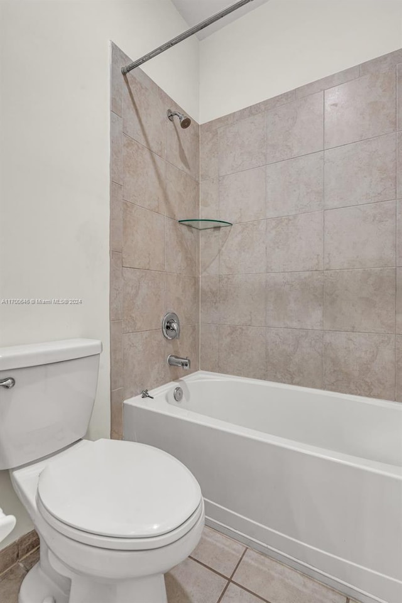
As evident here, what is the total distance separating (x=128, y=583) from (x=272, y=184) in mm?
1895

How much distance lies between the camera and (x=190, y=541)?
739 millimetres

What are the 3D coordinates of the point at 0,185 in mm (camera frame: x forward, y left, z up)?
(1016, 685, 396)

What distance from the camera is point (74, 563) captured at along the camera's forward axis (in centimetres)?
71

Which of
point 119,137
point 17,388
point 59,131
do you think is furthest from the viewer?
point 119,137

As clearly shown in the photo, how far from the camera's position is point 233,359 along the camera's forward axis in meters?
1.97

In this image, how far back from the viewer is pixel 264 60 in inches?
72.3

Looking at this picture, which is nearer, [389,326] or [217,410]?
[389,326]

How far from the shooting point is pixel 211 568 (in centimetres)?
111

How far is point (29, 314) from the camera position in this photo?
111 cm

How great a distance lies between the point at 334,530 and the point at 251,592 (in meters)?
0.35

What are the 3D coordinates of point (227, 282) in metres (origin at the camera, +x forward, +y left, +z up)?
(1.99, -0.18, 0.13)

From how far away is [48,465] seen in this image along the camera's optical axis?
3.07 feet

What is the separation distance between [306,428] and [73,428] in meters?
1.20

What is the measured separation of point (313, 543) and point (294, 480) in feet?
0.75

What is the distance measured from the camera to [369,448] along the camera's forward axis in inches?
57.9

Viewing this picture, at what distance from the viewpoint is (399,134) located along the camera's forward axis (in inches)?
57.7

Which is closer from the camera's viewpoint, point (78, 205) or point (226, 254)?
point (78, 205)

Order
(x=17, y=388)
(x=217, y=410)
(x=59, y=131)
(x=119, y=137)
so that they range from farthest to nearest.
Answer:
(x=217, y=410) → (x=119, y=137) → (x=59, y=131) → (x=17, y=388)

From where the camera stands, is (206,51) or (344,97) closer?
(344,97)

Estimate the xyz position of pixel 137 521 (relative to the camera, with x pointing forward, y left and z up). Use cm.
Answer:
(70, 15, -52)

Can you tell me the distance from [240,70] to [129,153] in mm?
1038

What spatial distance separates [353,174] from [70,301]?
155 cm
